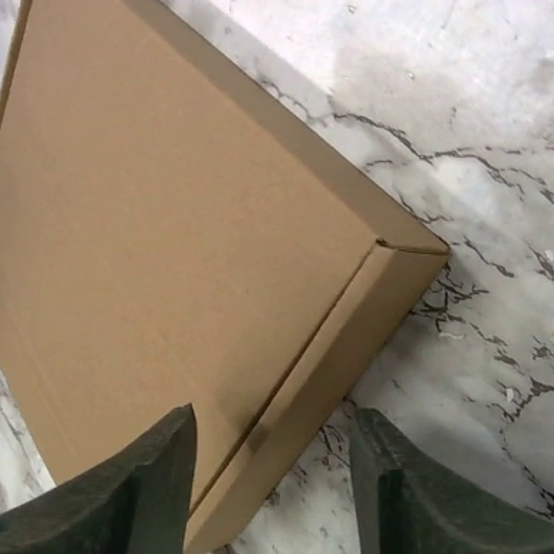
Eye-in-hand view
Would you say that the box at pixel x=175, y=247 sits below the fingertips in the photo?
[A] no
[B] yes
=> A
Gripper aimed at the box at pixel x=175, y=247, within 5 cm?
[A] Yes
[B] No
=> A
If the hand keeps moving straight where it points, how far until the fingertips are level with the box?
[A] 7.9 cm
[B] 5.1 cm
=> B
